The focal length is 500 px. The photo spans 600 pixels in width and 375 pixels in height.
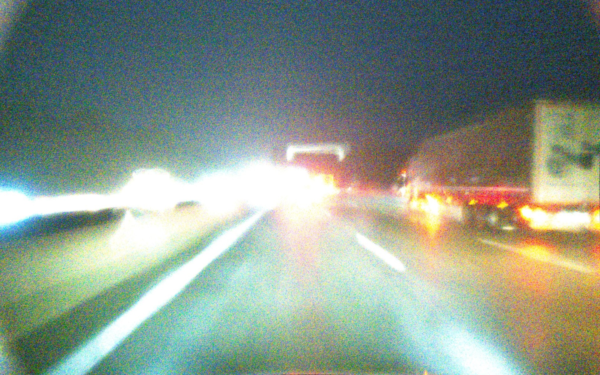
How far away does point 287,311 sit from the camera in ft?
20.1

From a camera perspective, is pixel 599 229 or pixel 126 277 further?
pixel 599 229

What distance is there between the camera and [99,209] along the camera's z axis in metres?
12.9

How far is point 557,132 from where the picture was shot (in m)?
13.4

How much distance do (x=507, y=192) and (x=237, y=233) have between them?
28.8ft

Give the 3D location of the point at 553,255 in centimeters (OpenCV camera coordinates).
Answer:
(670, 182, 1360)

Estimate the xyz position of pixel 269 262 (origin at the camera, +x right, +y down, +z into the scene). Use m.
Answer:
(-0.69, 1.44, 9.85)

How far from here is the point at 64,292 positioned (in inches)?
241

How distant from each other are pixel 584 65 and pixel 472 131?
243 inches

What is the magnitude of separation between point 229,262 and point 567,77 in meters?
10.0

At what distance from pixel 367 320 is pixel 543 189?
33.7 feet

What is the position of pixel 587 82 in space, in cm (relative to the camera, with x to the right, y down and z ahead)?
(749, -258, 1334)

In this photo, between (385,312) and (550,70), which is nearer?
(385,312)

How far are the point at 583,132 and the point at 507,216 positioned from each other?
13.2 feet

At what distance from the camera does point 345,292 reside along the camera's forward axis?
23.4 ft

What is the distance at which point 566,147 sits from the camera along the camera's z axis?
13412 mm

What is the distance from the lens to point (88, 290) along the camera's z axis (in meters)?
6.66

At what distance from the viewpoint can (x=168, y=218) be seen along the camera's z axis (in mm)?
11833

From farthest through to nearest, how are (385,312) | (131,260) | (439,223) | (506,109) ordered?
1. (439,223)
2. (506,109)
3. (131,260)
4. (385,312)

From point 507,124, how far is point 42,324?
15.0 metres

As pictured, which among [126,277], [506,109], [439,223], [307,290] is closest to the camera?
[307,290]

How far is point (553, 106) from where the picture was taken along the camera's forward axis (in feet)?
44.5
